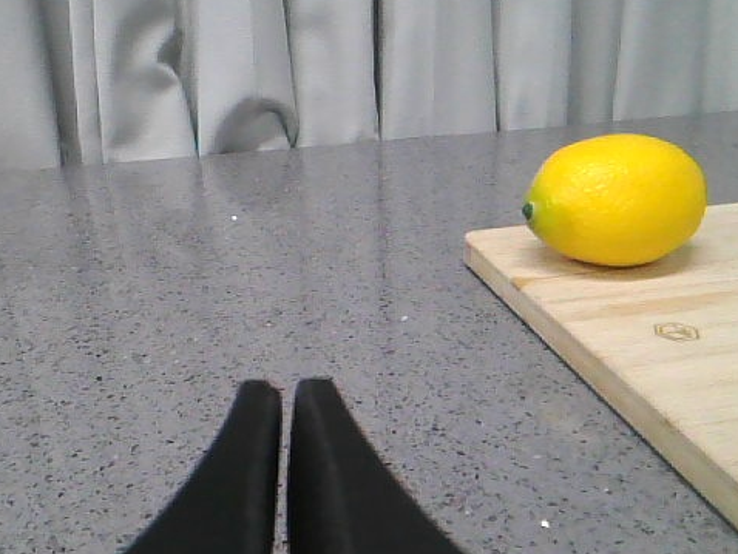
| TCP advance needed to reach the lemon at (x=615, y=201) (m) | 0.224 |
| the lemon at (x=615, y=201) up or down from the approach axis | down |
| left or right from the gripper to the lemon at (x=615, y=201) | right |
